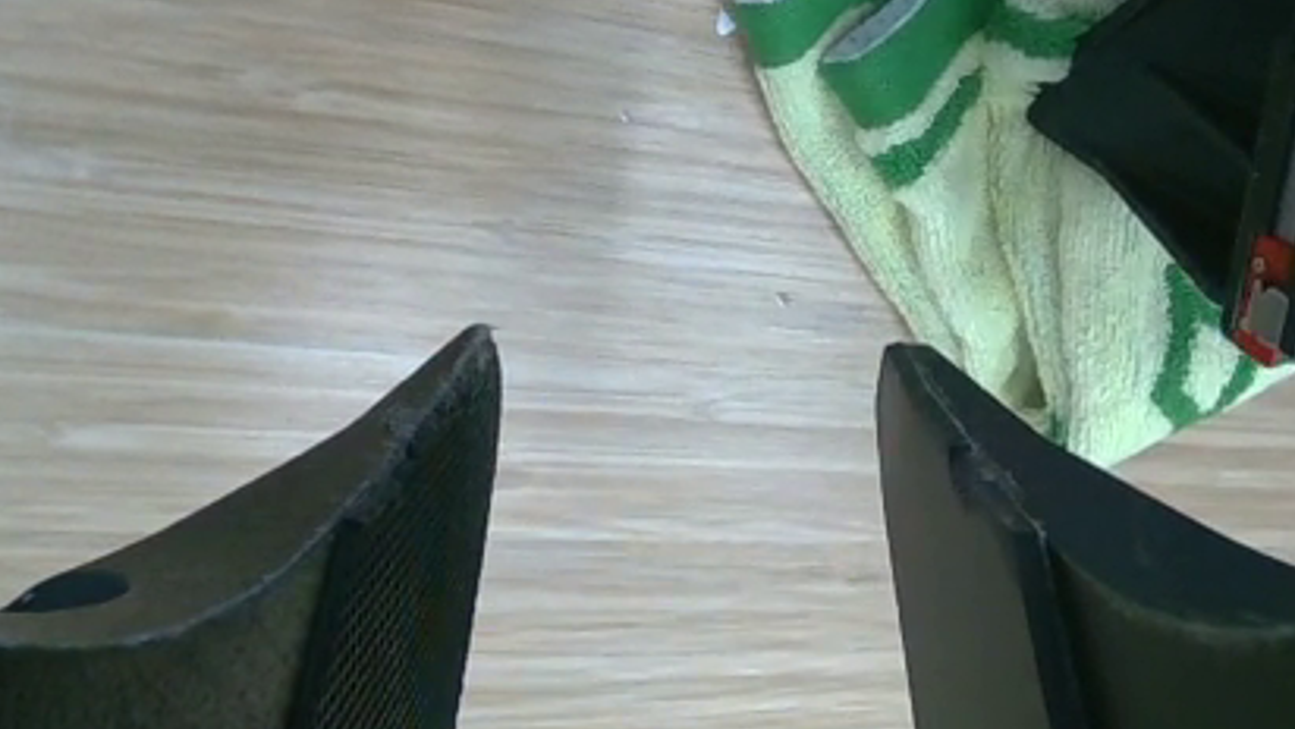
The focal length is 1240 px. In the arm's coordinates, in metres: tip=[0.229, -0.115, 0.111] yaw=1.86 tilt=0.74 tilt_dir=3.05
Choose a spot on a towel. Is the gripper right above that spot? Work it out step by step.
Towel: at (906, 32)
Going straight down, the gripper lands at: (536, 205)
Gap right in the image: about 0.067 m
Gap up in the image: about 0.033 m
Image right, in the arm's axes = (cos(yaw), sin(yaw)) = (cos(1.86), sin(1.86)) = (-0.285, 0.958)
Image up, in the arm's axes = (-sin(yaw), cos(yaw)) = (-0.958, -0.285)
Move = gap right * image right + gap up * image up = 0.067 * (-0.285, 0.958) + 0.033 * (-0.958, -0.285) = (-0.051, 0.055) m
Goal = tip + move = (0.229, -0.115) + (-0.051, 0.055) = (0.178, -0.060) m
Distance to move = sqrt((-0.051)^2 + 0.055^2) = 0.075 m
Lined up (within 0.02 m)? 0.075 >= 0.02, so no
